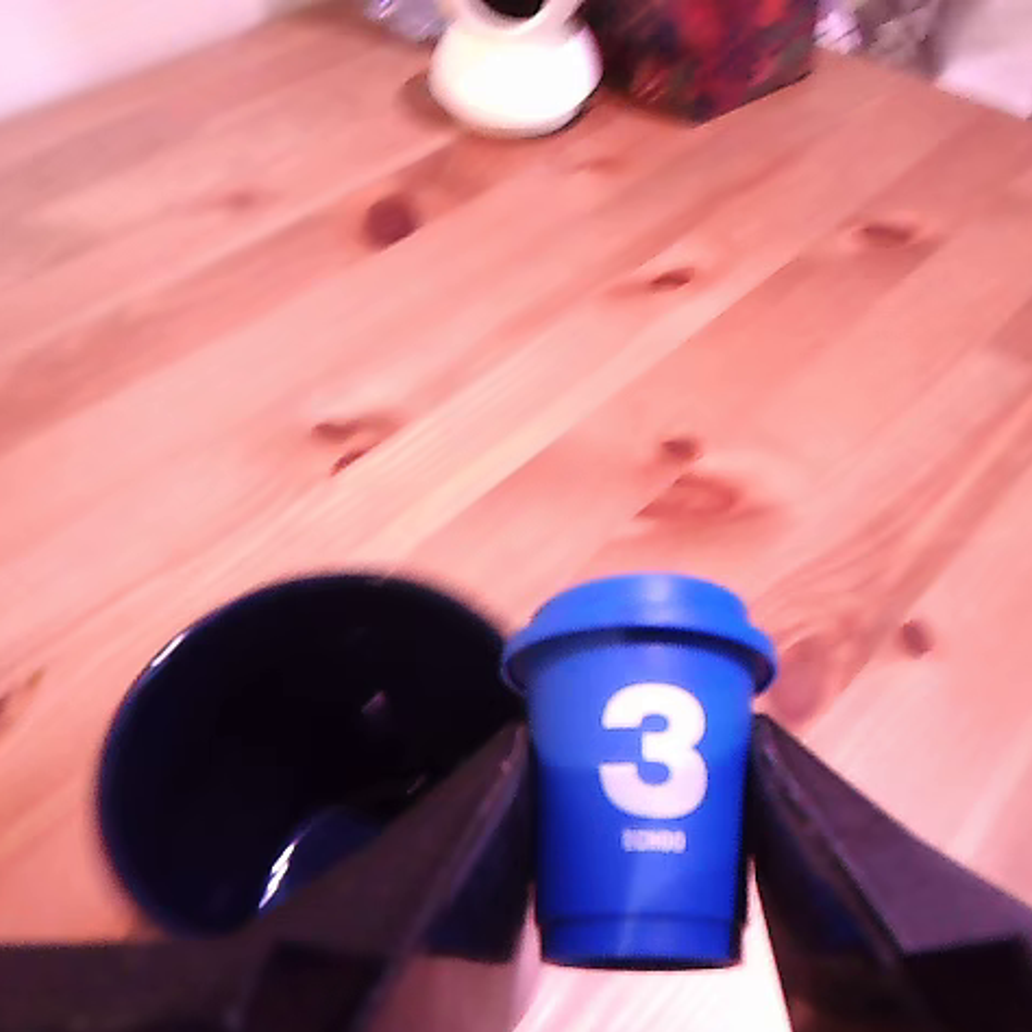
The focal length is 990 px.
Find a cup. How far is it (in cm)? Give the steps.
Position in the image: (641, 669)
Opposite edges: (639, 575), (639, 967)
Apparent size = 967 - 575 = 392 px
Actual size ≈ 4.2 cm
Depth = focal length × actual size / apparent size = 990 × 4.2 / 392 = 10.6 cm
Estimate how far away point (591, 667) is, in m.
0.11
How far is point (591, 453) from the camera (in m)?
0.37
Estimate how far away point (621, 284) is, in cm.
44.1
